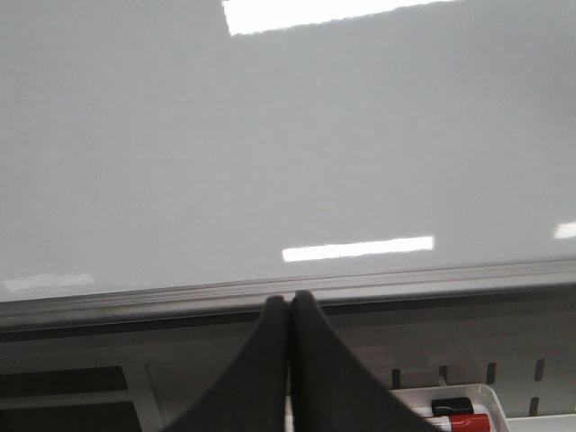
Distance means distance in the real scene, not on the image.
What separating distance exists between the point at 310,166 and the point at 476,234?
12.2 centimetres

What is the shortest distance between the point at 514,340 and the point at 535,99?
188 mm

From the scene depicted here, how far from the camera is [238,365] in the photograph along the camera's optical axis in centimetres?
8.0

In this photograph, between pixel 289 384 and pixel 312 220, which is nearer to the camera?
pixel 289 384

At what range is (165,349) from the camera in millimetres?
350

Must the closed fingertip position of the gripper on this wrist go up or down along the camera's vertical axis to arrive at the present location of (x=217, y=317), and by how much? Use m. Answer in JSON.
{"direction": "down", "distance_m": 0.045}

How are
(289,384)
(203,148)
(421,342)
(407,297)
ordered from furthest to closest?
(421,342) → (203,148) → (407,297) → (289,384)

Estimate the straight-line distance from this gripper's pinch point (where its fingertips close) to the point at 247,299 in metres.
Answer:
0.189

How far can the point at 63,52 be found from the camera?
34.5 cm

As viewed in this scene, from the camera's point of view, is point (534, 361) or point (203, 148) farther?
point (534, 361)

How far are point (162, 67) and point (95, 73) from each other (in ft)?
0.172

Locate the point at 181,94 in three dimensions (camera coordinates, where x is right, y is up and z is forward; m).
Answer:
(-0.083, 0.084, 0.331)

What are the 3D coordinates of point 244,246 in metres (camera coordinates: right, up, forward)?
(-0.033, -0.028, 0.311)

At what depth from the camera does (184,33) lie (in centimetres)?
33.7

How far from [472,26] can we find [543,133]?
0.297 ft

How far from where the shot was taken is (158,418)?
39.5cm

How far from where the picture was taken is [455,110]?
1.024 ft

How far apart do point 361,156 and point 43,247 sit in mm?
240

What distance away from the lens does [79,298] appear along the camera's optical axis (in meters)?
0.317

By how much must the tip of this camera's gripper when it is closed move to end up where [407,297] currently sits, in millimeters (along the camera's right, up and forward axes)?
(77, -29, 178)

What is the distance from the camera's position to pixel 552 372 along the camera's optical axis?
373 mm

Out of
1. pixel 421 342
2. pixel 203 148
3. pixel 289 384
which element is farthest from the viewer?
pixel 421 342

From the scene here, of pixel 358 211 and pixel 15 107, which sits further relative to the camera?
pixel 15 107

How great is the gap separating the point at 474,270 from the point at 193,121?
0.734ft

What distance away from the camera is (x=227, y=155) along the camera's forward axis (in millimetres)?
322

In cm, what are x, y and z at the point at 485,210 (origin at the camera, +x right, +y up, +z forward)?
(13.2, -0.2, 30.2)

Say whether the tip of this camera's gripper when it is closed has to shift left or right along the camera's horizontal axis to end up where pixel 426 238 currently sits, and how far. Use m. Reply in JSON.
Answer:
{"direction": "right", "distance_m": 0.092}
